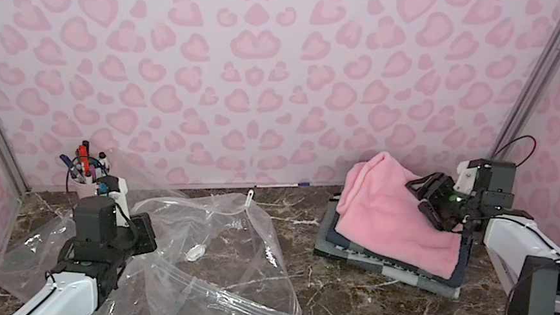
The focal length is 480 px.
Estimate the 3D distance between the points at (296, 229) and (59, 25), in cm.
66.8
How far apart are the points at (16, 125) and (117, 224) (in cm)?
53.4
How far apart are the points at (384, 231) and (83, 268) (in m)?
0.62
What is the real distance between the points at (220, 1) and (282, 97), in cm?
25.3
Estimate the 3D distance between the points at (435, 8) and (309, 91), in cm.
28.9
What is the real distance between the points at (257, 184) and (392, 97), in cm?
38.3
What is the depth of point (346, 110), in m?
1.11
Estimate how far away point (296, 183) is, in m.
1.25
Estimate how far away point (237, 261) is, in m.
1.09
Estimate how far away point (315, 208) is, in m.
1.19
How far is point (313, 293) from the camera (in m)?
1.04
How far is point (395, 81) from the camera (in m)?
1.05
